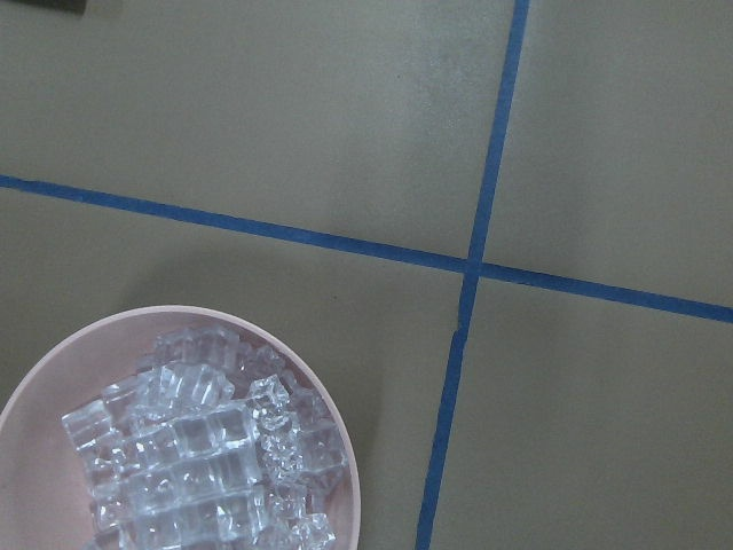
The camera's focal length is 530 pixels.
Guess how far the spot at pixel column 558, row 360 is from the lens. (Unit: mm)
about 356 mm

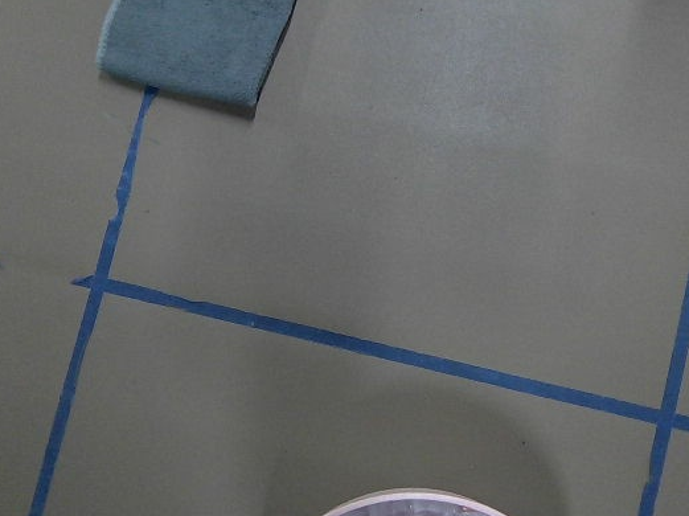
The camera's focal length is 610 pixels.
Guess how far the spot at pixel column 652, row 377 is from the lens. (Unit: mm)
about 405 mm

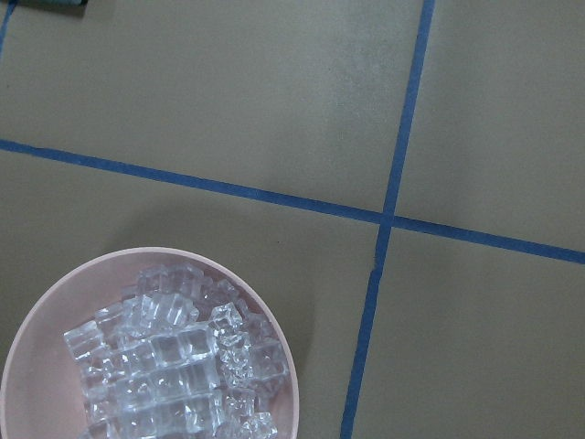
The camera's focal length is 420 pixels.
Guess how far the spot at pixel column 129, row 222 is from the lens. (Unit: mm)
about 390 mm

